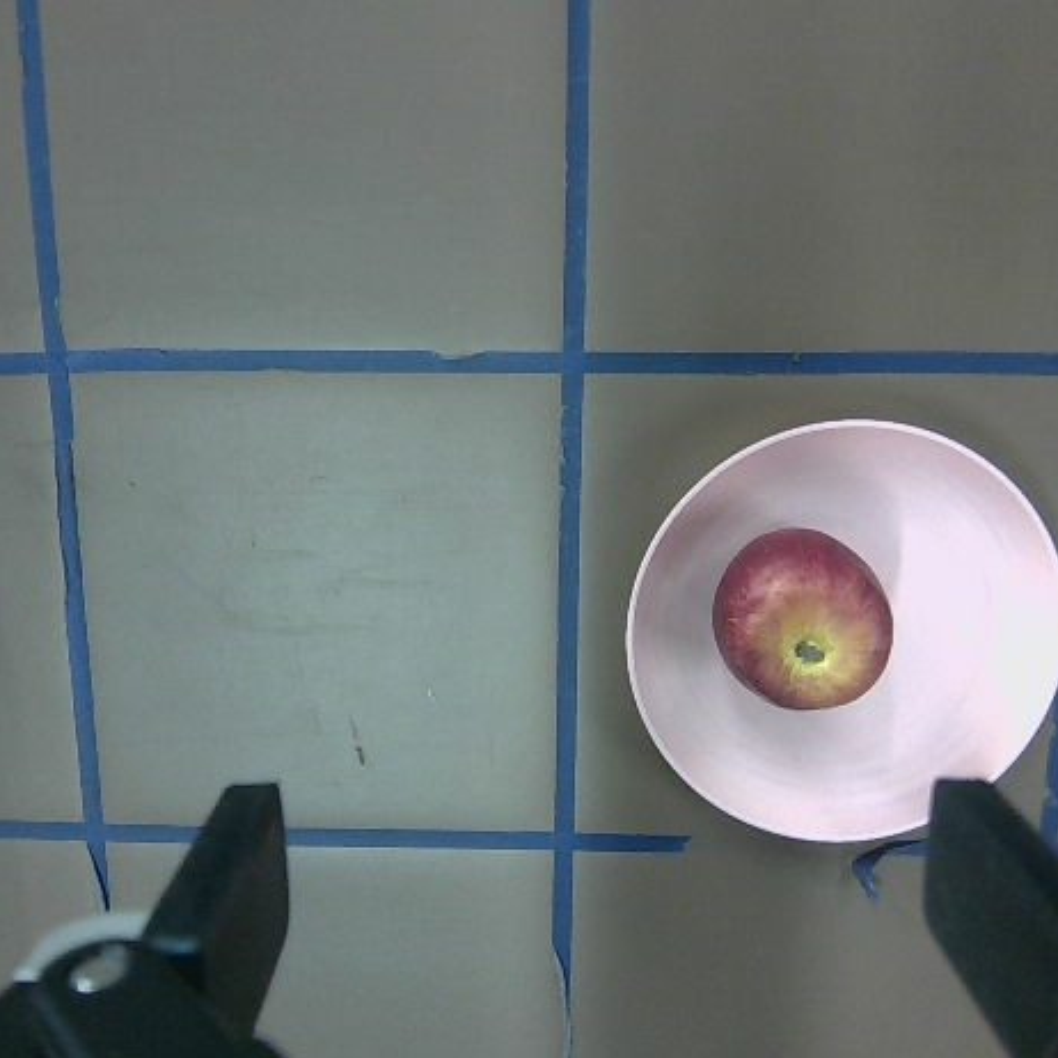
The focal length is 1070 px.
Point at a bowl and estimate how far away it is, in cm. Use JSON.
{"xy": [953, 539], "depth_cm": 49.2}
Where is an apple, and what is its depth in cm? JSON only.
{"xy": [800, 608], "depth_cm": 43.4}
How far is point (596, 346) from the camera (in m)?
0.487
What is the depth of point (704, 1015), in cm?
55.4
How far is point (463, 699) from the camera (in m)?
0.523
